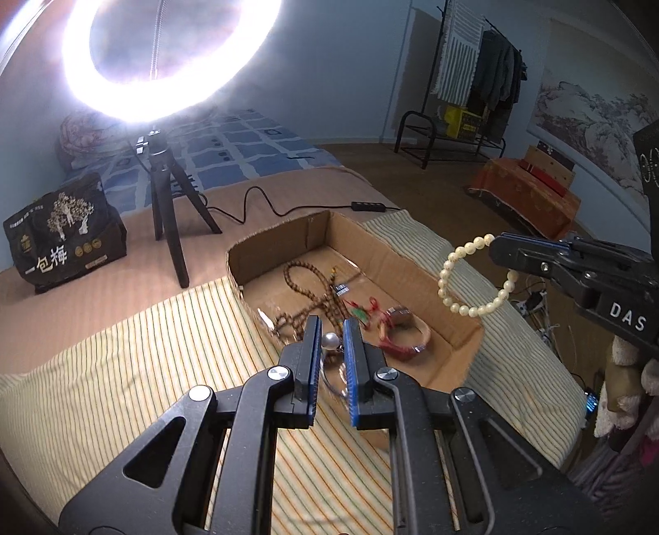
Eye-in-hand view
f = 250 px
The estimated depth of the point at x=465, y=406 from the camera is two inches.
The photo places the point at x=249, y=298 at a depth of eleven inches.
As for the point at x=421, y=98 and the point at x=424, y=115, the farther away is the point at x=421, y=98.
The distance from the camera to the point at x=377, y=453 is seven inches.
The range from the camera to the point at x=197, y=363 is nine inches.
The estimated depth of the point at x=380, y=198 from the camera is twenty-two inches.
